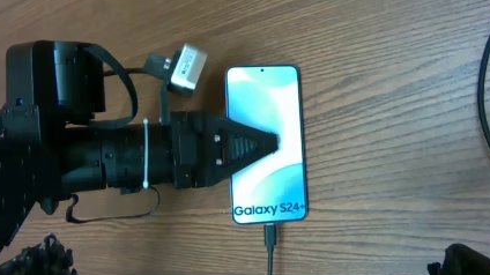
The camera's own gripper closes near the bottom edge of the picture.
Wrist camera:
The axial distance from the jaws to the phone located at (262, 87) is 303 mm.
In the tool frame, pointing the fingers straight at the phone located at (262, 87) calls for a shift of 1 mm to the left and 57 mm down.
